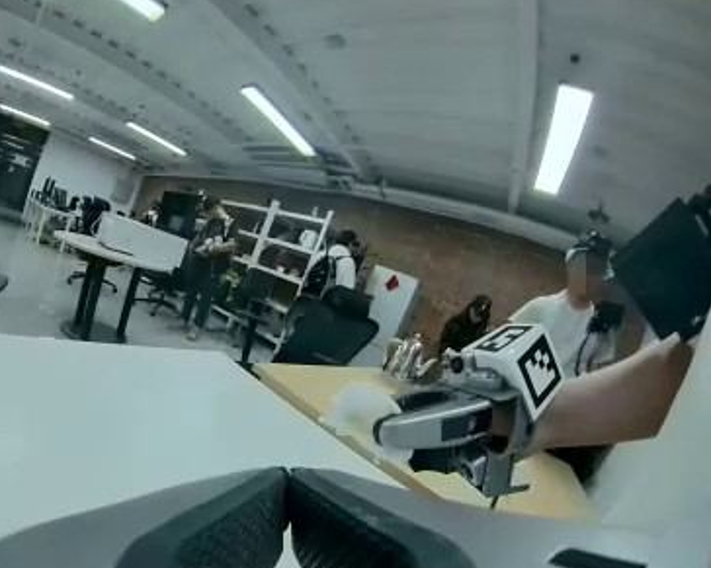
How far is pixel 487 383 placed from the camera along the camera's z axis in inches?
10.54

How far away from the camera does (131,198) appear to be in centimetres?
454.9

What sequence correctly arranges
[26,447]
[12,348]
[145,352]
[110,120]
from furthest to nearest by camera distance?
[110,120], [145,352], [12,348], [26,447]

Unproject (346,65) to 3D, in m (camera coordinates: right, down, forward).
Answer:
(0.010, -1.900, 2.347)

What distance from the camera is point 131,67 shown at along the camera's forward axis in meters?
2.527

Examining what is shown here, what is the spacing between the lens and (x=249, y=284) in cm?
371.3

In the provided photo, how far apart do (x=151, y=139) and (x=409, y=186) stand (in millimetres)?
4359

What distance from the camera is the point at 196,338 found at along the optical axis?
2800mm

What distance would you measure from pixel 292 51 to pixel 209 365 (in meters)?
2.852

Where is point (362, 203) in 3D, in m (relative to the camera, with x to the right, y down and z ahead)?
(0.119, -1.173, 4.390)

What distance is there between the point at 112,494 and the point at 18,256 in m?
4.891

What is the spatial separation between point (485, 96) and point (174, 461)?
2884 millimetres

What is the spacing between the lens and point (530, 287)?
337.9 centimetres

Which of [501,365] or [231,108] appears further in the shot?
[231,108]

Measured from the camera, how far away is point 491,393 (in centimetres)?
25.5

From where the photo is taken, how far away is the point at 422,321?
146.42 inches

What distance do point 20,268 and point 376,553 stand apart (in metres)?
4.474

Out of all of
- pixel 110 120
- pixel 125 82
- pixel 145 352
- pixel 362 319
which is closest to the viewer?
pixel 145 352

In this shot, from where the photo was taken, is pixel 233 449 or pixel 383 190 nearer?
pixel 233 449

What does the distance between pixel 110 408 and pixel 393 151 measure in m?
3.783

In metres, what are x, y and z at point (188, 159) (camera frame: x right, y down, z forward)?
(-2.888, -2.383, 4.665)

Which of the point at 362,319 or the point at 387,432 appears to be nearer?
the point at 387,432

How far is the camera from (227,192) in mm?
5454
